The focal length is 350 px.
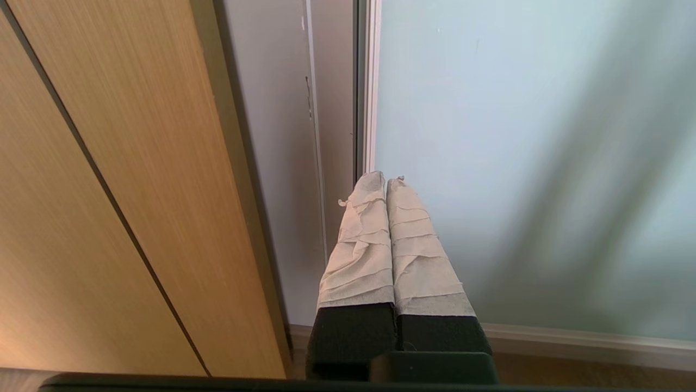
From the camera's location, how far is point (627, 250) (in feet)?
2.207

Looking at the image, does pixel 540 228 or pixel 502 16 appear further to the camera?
pixel 540 228

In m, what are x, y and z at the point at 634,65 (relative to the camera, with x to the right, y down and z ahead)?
(0.380, -0.182, 0.467)

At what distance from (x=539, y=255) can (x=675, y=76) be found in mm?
358

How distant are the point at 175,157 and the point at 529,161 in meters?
0.527

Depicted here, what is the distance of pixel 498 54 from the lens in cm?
46.3

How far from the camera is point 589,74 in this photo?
1.561ft

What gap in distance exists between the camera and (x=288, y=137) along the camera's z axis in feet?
1.750

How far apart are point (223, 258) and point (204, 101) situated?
28.0 cm

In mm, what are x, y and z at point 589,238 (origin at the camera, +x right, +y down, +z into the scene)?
(451, 69, 661)

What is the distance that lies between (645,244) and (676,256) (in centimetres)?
7.7

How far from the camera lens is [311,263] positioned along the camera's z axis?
71.4 centimetres

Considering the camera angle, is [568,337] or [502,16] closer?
[502,16]

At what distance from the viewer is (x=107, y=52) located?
37.3 cm

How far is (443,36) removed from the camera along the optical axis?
45.2 cm

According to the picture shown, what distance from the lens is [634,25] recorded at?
1.428ft

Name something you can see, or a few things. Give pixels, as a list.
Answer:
- tan wood panel (125, 179)
